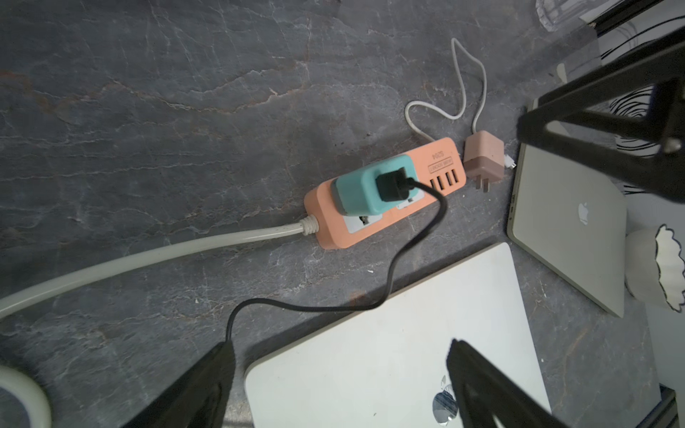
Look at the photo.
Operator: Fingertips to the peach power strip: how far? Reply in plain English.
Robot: The distance separating the peach power strip from the fingertips is 18.2 cm.
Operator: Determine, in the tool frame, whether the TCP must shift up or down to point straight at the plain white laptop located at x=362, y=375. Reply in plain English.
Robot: In gripper coordinates, the vertical direction toward the plain white laptop located at x=362, y=375 is down.
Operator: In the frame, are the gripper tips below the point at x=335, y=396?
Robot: No.
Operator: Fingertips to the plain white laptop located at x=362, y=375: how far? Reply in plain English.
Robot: The distance separating the plain white laptop located at x=362, y=375 from the fingertips is 12.1 cm.
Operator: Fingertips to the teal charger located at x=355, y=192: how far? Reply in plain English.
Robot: The distance separating the teal charger from the fingertips is 8.5 cm.
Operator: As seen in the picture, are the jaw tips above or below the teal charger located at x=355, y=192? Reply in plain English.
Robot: In the picture, the jaw tips are below the teal charger located at x=355, y=192.
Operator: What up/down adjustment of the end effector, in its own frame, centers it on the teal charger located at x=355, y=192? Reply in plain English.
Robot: The gripper's vertical error to the teal charger located at x=355, y=192, expressed in its own frame, is 3.3 cm up.
